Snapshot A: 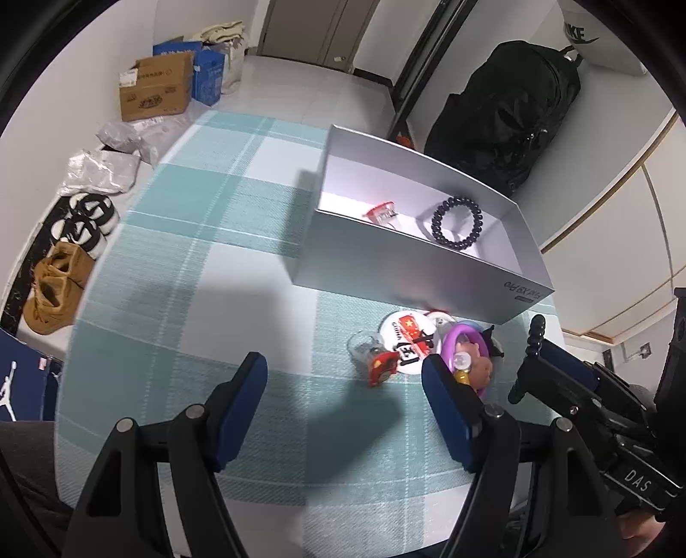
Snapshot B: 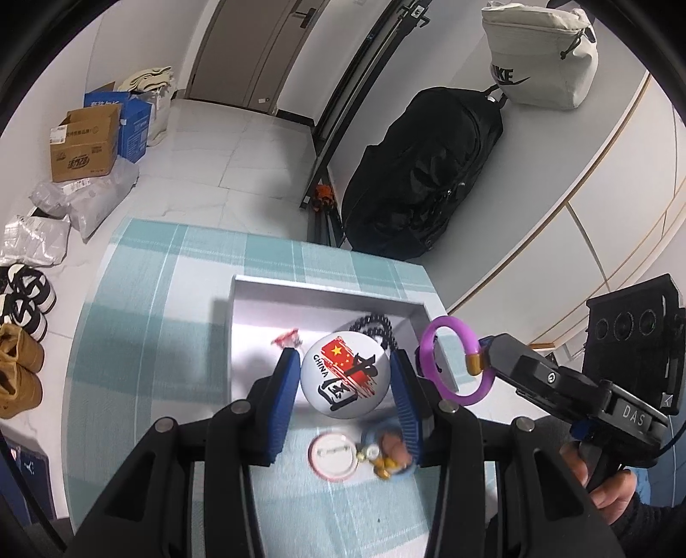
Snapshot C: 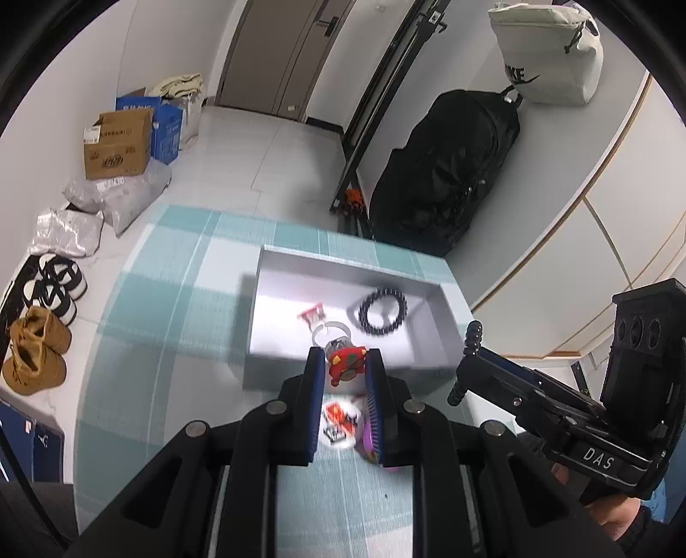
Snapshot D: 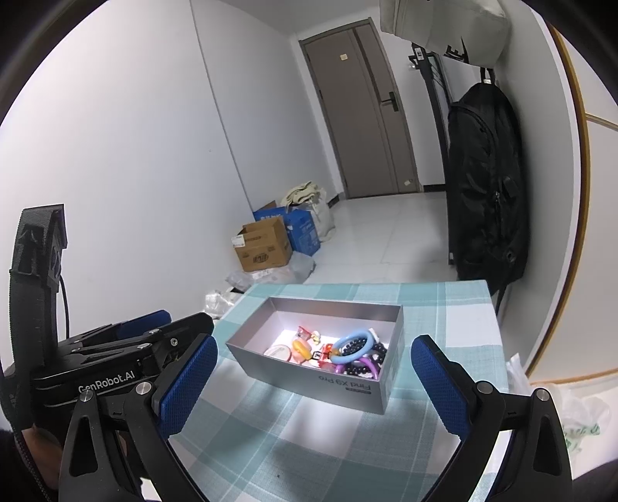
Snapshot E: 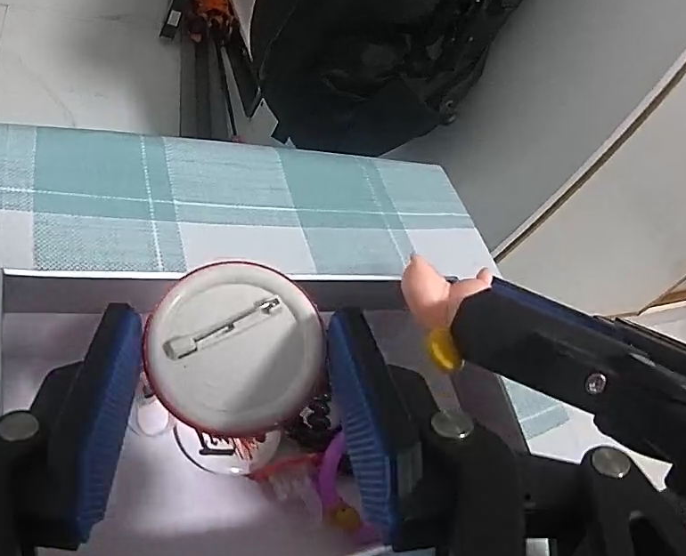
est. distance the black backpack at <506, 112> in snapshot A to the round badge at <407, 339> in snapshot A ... 18.2 inches.
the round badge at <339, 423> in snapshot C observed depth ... 7.4 inches.
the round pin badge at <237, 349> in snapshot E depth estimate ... 4.8 inches.
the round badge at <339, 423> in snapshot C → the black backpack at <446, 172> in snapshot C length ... 18.2 inches.
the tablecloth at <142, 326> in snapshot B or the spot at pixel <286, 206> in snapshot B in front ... The tablecloth at <142, 326> in snapshot B.
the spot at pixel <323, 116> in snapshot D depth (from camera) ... 84.2 inches.
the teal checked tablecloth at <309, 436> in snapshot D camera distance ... 7.4 inches.
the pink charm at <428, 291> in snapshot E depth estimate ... 5.6 inches.
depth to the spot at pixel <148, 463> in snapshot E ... 7.4 inches.
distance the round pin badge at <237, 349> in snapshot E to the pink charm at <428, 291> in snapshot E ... 2.0 inches.
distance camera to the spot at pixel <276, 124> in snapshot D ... 63.5 inches.
